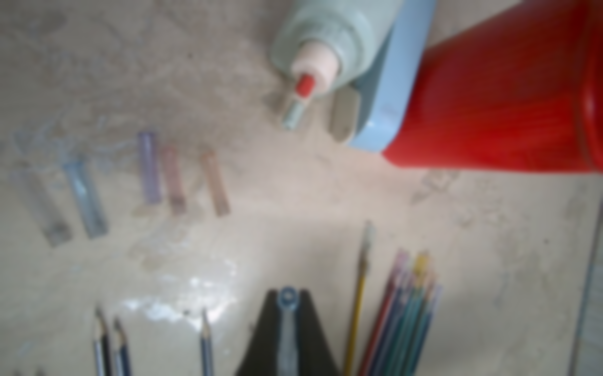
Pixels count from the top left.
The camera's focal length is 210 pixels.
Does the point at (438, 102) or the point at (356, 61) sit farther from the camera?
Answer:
point at (438, 102)
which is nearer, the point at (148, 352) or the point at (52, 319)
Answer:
point at (52, 319)
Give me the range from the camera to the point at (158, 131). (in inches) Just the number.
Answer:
5.8
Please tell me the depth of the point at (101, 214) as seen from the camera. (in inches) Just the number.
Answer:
5.4
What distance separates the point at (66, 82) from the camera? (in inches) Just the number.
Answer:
5.0
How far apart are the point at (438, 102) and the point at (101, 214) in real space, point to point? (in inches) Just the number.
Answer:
9.4
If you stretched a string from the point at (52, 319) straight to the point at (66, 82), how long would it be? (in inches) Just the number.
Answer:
5.5
